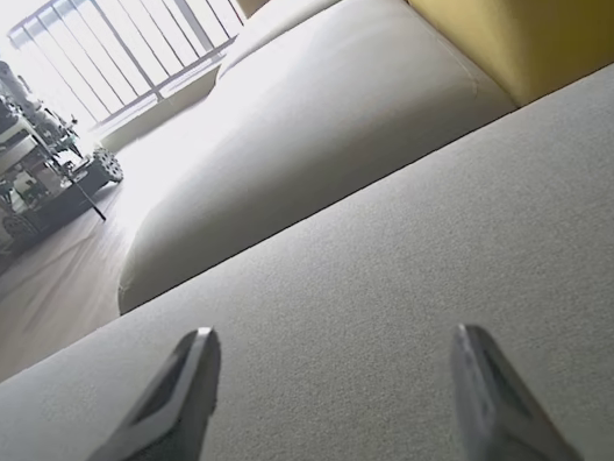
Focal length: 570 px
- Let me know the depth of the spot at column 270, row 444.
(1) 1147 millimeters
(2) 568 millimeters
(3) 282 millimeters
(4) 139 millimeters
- 3
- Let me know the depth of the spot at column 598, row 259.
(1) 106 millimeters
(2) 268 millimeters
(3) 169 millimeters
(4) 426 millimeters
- 2
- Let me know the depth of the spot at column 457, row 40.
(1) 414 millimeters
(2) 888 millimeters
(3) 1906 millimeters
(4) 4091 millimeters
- 2
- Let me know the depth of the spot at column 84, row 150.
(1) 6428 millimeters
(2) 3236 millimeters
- 2
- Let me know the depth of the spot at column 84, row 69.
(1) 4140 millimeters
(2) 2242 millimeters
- 1
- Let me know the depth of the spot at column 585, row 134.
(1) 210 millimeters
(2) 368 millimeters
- 2
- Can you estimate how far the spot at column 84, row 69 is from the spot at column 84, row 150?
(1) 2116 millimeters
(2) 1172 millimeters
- 2
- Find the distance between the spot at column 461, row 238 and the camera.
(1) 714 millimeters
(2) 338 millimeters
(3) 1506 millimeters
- 2
